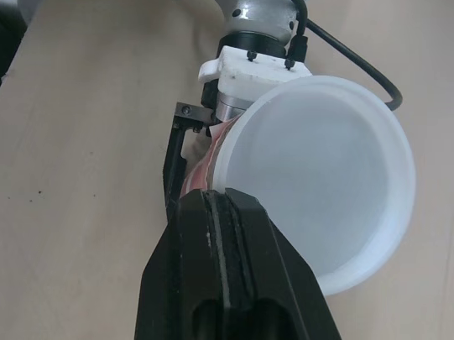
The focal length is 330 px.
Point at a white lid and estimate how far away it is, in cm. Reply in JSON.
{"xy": [324, 181], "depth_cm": 11.7}
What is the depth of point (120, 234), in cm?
24.4
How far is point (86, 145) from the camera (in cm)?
25.3
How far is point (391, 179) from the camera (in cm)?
11.3
